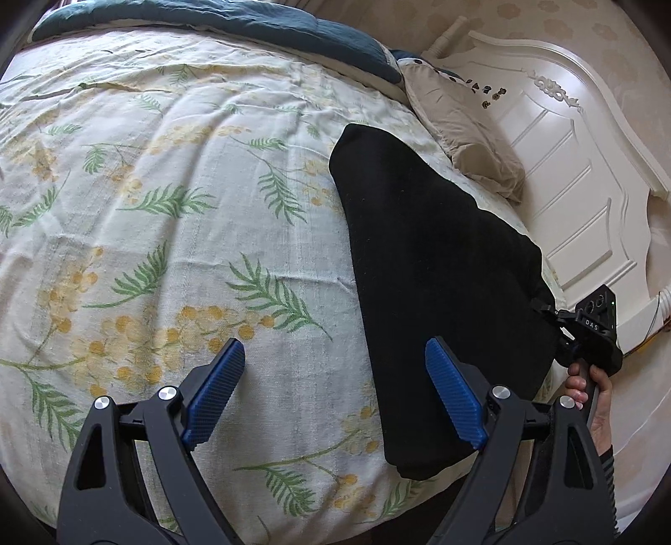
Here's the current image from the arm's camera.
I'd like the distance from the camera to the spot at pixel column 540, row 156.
58.9cm
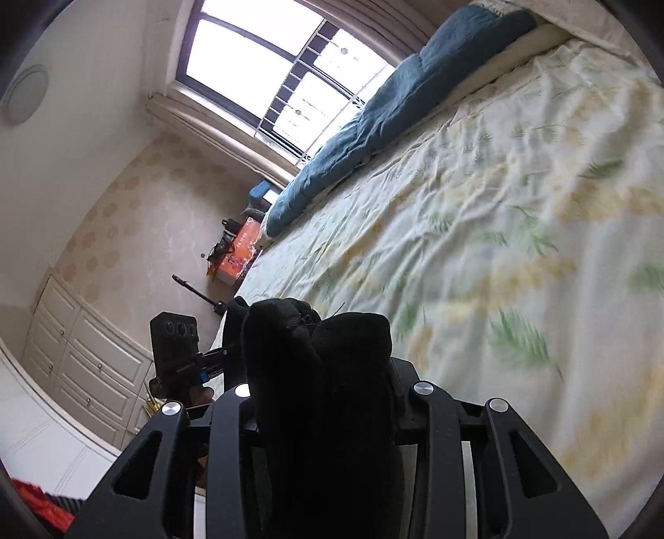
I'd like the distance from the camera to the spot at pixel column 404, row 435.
6.6cm
